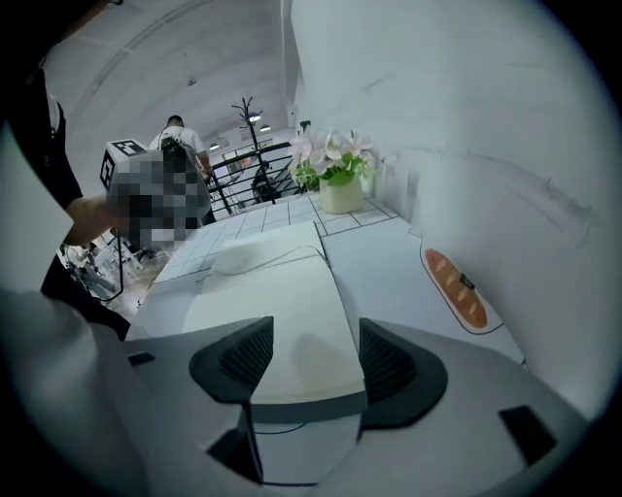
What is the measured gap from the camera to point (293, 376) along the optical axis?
0.11 meters

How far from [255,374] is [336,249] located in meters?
0.20

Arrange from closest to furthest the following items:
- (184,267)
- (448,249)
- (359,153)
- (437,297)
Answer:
(437,297)
(448,249)
(359,153)
(184,267)

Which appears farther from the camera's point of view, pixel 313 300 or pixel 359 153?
pixel 359 153

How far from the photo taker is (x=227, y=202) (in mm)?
2313

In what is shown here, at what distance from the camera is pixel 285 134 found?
3.77 meters

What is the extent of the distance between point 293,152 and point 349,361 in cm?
33.4

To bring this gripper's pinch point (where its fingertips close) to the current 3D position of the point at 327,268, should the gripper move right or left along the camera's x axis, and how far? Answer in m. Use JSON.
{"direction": "right", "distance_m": 0.028}

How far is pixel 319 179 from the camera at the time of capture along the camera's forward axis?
1.006 feet

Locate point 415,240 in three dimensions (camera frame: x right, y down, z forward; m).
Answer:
(0.172, -0.011, 0.216)

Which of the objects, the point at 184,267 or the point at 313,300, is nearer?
the point at 313,300

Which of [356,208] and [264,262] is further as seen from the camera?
[356,208]

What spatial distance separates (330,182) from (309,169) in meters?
0.09

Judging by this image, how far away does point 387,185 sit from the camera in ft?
1.05

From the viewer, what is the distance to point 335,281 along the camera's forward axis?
0.19 meters

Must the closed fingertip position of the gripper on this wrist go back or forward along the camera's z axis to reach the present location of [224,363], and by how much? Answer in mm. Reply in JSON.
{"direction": "back", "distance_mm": 59}

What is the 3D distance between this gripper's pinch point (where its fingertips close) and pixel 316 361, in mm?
58

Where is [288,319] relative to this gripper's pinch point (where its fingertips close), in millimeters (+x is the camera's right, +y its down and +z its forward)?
(-21, 32, 51)

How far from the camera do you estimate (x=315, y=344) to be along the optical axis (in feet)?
0.43

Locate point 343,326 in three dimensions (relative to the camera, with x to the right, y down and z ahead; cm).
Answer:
(3.2, 8.4, 14.0)

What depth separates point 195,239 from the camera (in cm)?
38.4

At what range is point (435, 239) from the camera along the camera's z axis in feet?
0.66

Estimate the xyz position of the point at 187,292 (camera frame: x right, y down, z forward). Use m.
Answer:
(-0.232, 0.085, 0.215)

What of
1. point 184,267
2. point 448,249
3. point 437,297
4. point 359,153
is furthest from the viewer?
point 184,267

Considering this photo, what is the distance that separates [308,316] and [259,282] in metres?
0.10

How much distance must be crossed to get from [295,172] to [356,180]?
0.438 ft

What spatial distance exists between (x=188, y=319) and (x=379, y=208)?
42.8 cm
